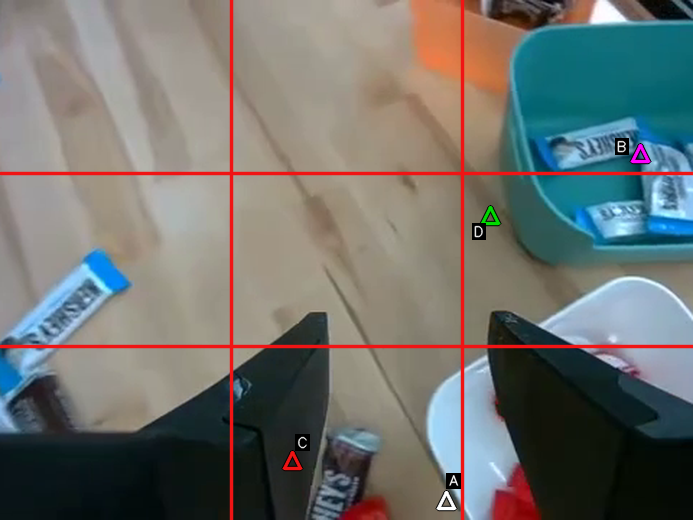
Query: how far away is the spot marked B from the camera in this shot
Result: 32.0cm
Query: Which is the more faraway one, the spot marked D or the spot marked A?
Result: the spot marked D
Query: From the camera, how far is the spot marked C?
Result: 7.3cm
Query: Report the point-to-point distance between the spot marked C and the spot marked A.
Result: 22.2cm
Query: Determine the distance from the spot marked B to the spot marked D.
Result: 11.8cm
